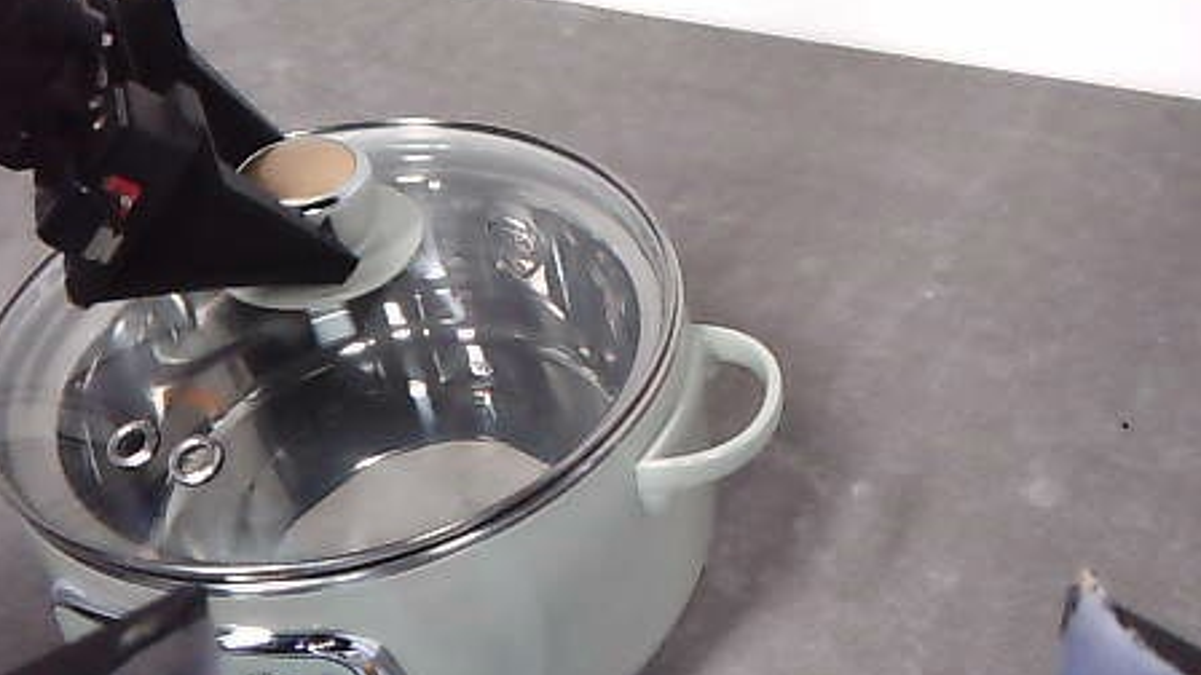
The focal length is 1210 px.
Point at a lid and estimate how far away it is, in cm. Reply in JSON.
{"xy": [213, 435], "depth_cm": 47.5}
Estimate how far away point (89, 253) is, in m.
0.381
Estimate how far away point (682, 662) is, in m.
0.465
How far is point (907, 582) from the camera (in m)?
0.484
